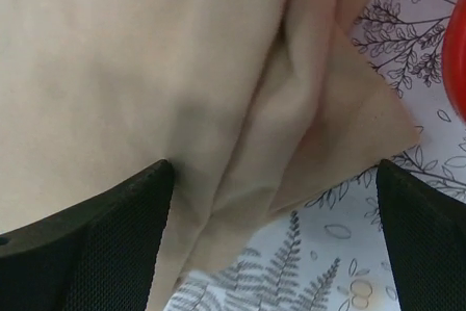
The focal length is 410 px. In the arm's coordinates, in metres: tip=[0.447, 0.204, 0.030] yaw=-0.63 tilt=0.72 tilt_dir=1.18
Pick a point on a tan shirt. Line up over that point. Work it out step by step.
Tan shirt: pixel (100, 19)
Spot straight below the gripper: (273, 169)
Gap right in the picture ≈ -0.057 m
Gap up in the picture ≈ 0.054 m
Picture right, in the arm's axes = (cos(yaw), sin(yaw)) = (cos(-0.63), sin(-0.63)) = (0.808, -0.589)
Picture up, in the arm's axes = (-sin(yaw), cos(yaw)) = (0.589, 0.808)
Move = gap right × picture right + gap up × picture up = -0.057 × (0.808, -0.589) + 0.054 × (0.589, 0.808) = (-0.014, 0.077) m
Goal = tip + move = (0.447, 0.204) + (-0.014, 0.077) = (0.433, 0.281) m
Distance to move = √((-0.014)² + 0.077²) = 0.078 m
Lined up to begin with (within 0.02 m)? 0.078 ≥ 0.02, so no
